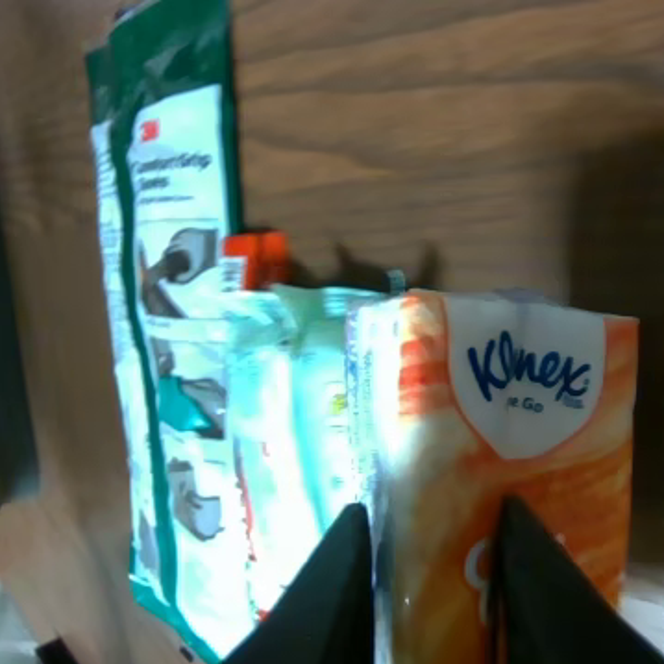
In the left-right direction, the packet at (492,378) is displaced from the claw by 11mm to the right.
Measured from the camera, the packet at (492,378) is 86mm away.
